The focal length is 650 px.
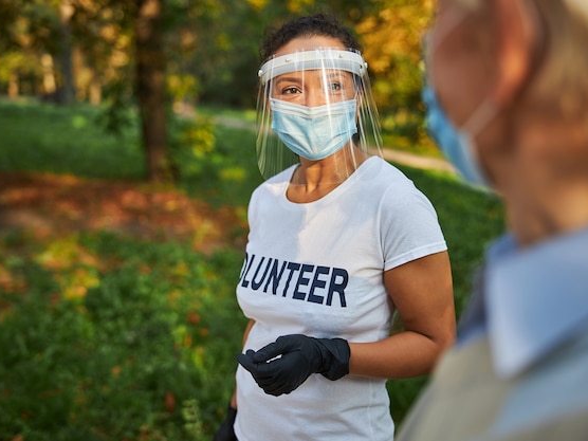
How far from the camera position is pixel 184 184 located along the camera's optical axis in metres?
9.67

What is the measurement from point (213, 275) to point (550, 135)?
5.77m

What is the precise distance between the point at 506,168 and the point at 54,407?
3.78 metres

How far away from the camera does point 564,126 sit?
0.70m

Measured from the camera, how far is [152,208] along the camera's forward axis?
328 inches

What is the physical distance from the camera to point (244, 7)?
428 inches

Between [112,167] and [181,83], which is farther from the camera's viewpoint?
[112,167]

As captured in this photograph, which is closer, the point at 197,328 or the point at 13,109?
the point at 197,328

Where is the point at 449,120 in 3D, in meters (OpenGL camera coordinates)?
(0.21, 0.14, -0.88)

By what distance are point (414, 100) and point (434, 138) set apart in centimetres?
996

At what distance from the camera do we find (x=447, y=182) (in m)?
12.7

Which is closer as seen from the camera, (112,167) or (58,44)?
(58,44)

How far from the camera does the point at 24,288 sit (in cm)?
577

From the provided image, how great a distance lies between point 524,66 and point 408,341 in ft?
3.67

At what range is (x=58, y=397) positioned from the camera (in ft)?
13.3

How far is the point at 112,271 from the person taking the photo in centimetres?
615

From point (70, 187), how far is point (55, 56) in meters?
1.89

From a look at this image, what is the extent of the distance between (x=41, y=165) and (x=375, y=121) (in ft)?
34.3

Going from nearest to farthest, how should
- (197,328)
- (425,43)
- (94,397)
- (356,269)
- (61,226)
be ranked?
1. (425,43)
2. (356,269)
3. (94,397)
4. (197,328)
5. (61,226)

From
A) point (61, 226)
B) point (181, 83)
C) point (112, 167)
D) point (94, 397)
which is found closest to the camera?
point (94, 397)

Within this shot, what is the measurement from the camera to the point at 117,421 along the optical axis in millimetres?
3914

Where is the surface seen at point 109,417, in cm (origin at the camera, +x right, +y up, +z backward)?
(-114, -122, -398)

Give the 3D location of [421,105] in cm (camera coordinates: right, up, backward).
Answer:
(189, 171, -963)
